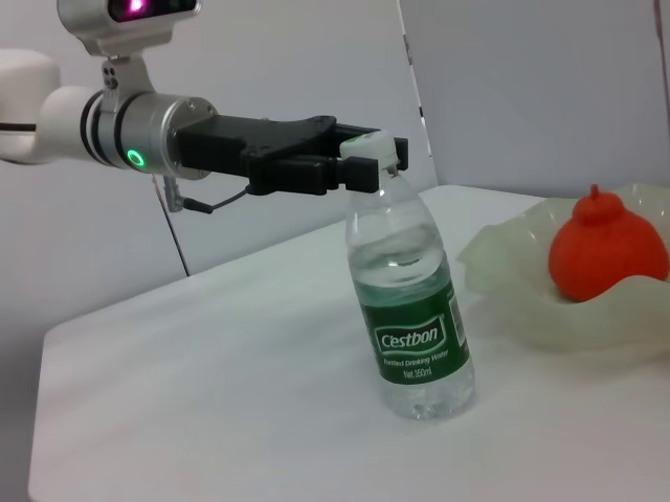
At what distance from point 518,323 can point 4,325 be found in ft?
2.08

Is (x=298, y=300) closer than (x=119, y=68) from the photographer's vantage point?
No

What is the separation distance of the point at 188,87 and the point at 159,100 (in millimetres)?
438

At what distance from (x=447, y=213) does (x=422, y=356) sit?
0.47 metres

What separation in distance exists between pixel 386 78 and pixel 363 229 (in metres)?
0.61

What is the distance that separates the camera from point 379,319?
375mm

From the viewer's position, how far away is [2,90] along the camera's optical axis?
17.53 inches

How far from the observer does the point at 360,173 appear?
13.58 inches

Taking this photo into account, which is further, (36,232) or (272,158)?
(36,232)

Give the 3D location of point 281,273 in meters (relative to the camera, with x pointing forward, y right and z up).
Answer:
(0.774, -0.075, -0.026)

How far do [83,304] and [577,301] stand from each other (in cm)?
61.7

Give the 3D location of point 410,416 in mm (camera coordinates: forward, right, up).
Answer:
(406, 44, -105)

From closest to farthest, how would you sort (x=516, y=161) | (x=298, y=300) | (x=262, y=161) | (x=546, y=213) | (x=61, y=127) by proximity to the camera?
1. (x=262, y=161)
2. (x=61, y=127)
3. (x=546, y=213)
4. (x=298, y=300)
5. (x=516, y=161)

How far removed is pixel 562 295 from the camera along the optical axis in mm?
501

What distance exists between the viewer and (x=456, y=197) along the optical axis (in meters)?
0.89

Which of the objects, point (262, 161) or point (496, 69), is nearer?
point (262, 161)

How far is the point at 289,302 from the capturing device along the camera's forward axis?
66.9 cm

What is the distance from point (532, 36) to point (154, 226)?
1.713ft

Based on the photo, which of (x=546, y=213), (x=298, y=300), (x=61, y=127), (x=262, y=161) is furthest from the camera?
(x=298, y=300)

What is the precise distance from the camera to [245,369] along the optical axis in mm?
541

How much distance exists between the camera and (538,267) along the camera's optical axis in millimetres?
526

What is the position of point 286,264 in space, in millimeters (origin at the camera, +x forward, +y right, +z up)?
(807, -71, -15)

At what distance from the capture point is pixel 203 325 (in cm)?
67.1
